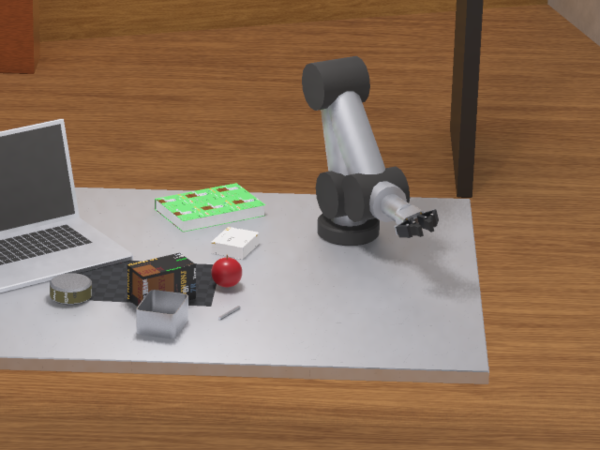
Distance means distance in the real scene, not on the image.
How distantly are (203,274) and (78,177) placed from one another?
2.288 meters

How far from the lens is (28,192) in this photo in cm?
512.7

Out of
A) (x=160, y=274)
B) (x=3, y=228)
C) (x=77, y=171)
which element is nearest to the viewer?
(x=160, y=274)

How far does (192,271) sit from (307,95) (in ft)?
1.715

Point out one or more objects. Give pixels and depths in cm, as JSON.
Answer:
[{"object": "box", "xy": [161, 277], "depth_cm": 479.4}, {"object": "book", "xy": [209, 207], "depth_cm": 522.7}]

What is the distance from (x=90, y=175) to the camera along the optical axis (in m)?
7.213

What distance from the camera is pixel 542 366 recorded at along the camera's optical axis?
20.074 feet

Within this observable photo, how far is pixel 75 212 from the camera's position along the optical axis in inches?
204.41

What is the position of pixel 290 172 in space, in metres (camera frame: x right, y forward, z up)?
(-0.030, 7.270, 0.157)

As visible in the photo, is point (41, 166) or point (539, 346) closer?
point (41, 166)

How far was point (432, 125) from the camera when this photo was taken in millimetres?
7667

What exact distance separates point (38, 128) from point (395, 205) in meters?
0.793

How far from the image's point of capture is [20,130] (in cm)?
510.8

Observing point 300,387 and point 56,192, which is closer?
point 56,192

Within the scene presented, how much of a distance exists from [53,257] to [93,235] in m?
0.136

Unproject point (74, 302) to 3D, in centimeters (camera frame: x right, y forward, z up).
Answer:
(-45.2, 481.4, -15.5)

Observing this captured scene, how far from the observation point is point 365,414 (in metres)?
5.854

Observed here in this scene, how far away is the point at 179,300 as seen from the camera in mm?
4767
